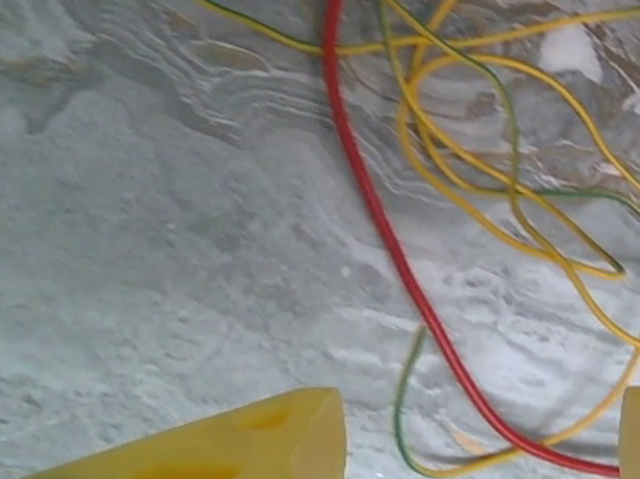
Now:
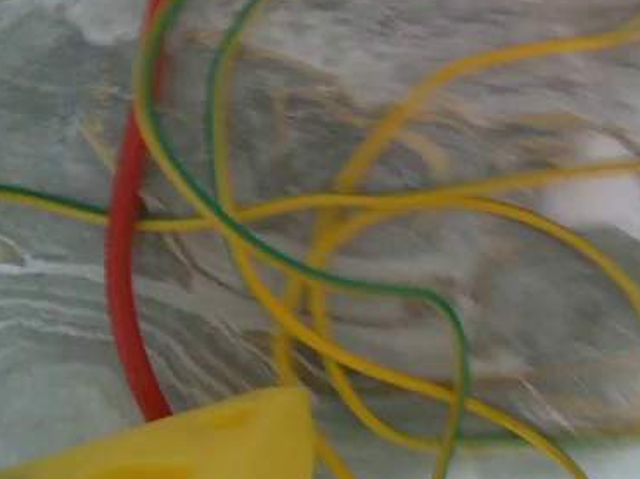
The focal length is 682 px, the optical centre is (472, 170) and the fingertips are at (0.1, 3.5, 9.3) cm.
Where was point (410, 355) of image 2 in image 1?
[471, 136]
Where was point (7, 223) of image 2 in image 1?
[259, 48]
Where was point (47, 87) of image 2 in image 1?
out of view
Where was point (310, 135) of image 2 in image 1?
[413, 7]
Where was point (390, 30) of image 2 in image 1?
out of view
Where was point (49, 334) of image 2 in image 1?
[282, 111]
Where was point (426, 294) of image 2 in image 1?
[478, 102]
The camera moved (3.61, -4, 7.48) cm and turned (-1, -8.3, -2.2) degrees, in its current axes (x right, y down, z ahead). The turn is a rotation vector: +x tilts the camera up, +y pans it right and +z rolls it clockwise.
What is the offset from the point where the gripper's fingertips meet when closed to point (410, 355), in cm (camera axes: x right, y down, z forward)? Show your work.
Match in image 1: (471, 136)
Lens distortion: small
Corrected for the turn = (471, 136) rotated by (1, 8.3, 2.2) degrees = (572, 126)
Shift in y = 126 - 355 = -229 px
Pixels from centre = 126 - 170 = -44 px
Depth = (focal length · move down - pixels from centre · move ahead) / shift = (682 · (-4) - (-44) · 7.48) / (-229) = (-2728 - (-329.12)) / (-229) = -2398.88 / (-229) = 10.5 cm
Right of the camera = (x - centre x) · depth / focal length = (410 - 472) · 10.5 / 682 = -1.0 cm
Down from the camera = (y - centre y) · depth / focal length = (355 - 170) · 10.5 / 682 = 2.8 cm
From the fingertips = (right, down, depth) - fingertips = (-1.0, 2.8, 10.5) - (0.1, 3.5, 9.3) = (-1.1, -0.7, 1.2) cm
If I closed now, would that point be between the fingertips? maybe
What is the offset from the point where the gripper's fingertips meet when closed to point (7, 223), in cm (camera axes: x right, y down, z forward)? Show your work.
Match in image 1: (259, 48)
Lens distortion: small
Corrected for the turn = (259, 48) rotated by (1, 8.3, 2.2) degrees = (368, 34)
Shift in x = 368 - 7 = 361 px
Pixels from centre = 368 - 472 = -104 px
Depth = (focal length · move right - pixels from centre · move ahead) / shift = (682 · 3.61 - (-104) · 7.48) / 361 = (2462.02 - (-777.92)) / 361 = 3239.94 / 361 = 9.0 cm
Right of the camera = (x - centre x) · depth / focal length = (7 - 472) · 9.0 / 682 = -6.1 cm
Down from the camera = (y - centre y) · depth / focal length = (223 - 170) · 9.0 / 682 = 0.7 cm
From the fingertips = (right, down, depth) - fingertips = (-6.1, 0.7, 9.0) - (0.1, 3.5, 9.3) = (-6.2, -2.8, -0.3) cm
If I closed now, would that point be between the fingertips? no
